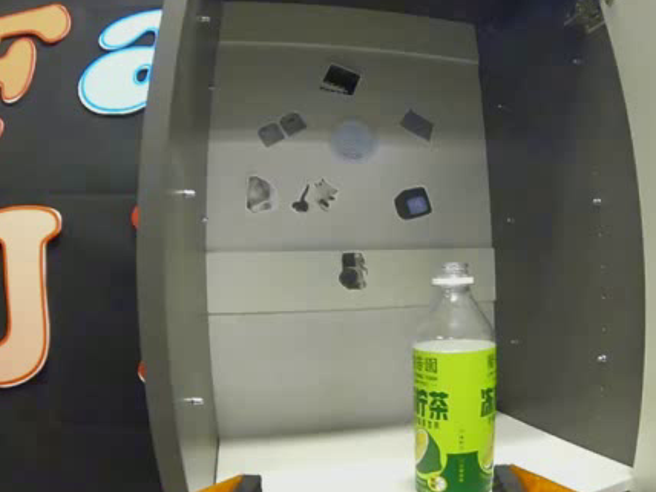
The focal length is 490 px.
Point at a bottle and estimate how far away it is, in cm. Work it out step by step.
Position in the image: (451, 339)
Edge pixels: (414, 382), (495, 382)
Span in the image = 495 − 414 = 81 px
Real span ≈ 5.9 cm
Distance = focal length × real span / span in the image = 490 × 5.9 / 81 = 35.7 cm
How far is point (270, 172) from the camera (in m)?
0.563
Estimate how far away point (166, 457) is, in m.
0.233
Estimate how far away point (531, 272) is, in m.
0.537
